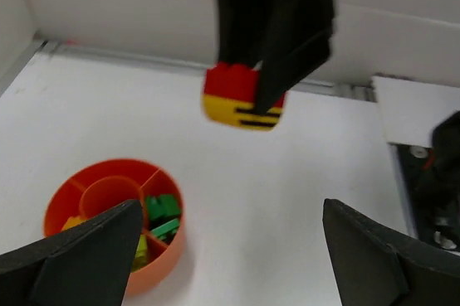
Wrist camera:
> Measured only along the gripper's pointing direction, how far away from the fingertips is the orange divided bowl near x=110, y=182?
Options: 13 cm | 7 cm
13 cm
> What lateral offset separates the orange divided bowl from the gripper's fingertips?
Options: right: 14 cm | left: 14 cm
left: 14 cm
